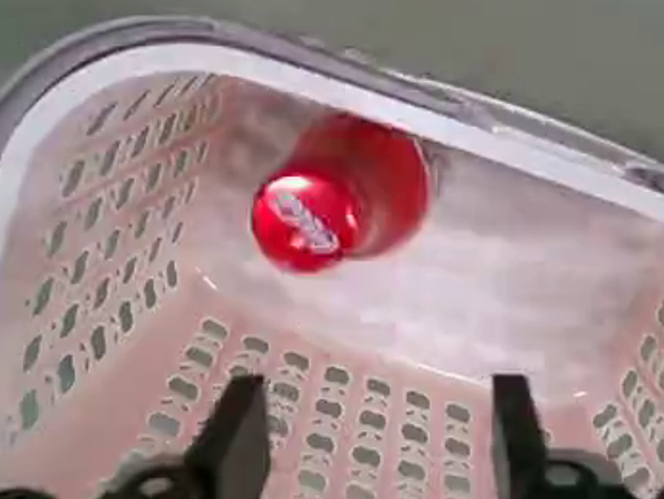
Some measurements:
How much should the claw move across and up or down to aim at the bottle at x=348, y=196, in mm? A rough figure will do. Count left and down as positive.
+17, -26
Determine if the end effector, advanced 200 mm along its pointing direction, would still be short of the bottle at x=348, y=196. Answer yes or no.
No.
